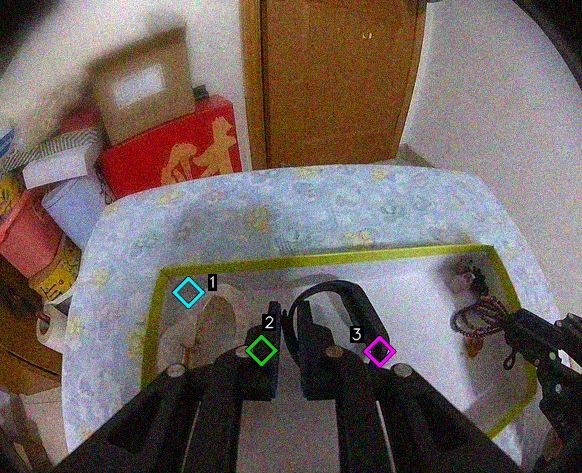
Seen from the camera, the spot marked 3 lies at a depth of 11.2 centimeters.
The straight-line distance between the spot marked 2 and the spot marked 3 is 7.3 centimeters.
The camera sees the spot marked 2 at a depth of 8.2 centimeters.
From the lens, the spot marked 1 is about 14.9 centimeters away.
